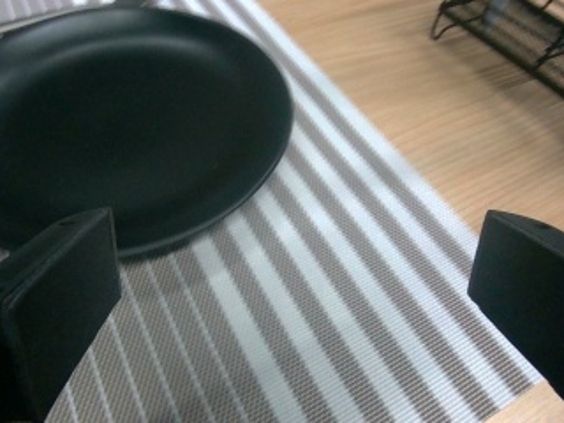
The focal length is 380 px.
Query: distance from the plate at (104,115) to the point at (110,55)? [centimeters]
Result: 5.7
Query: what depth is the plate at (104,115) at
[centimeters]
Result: 24.4
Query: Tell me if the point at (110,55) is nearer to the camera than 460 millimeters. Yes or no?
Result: Yes
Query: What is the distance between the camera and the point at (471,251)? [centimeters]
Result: 22.4
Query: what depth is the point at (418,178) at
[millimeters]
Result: 250
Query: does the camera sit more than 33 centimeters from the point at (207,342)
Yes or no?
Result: No
